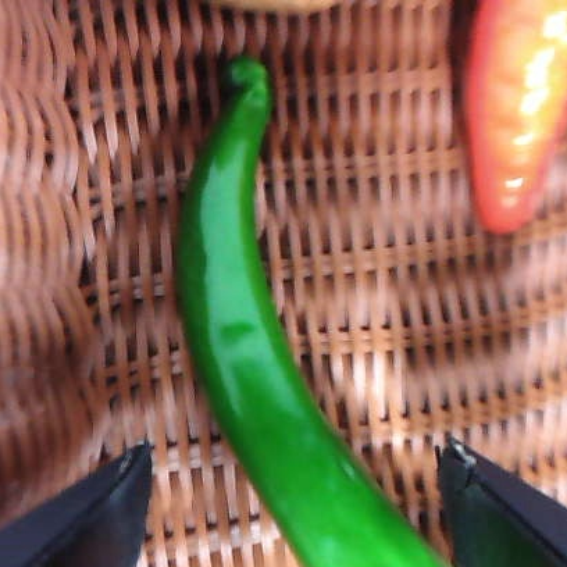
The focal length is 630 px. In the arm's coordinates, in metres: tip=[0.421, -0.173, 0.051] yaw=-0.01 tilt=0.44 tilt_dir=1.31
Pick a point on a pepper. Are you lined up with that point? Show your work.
Pepper: pixel (261, 377)
Spot straight below the gripper: (297, 462)
Offset right in the image ~ -0.007 m
Offset up in the image ~ 0.018 m
Image right, in the arm's axes = (cos(yaw), sin(yaw)) = (cos(-0.01), sin(-0.01)) = (1.000, -0.010)
Image up, in the arm's axes = (-sin(yaw), cos(yaw)) = (0.010, 1.000)
Move = offset right * image right + offset up * image up = -0.007 * (1.000, -0.010) + 0.018 * (0.010, 1.000) = (-0.007, 0.018) m
Goal = tip + move = (0.421, -0.173) + (-0.007, 0.018) = (0.414, -0.155) m
Length of the move = sqrt((-0.007)**2 + 0.018**2) = 0.019 m
Lined up (within 0.02 m)? 0.019 < 0.02, so yes
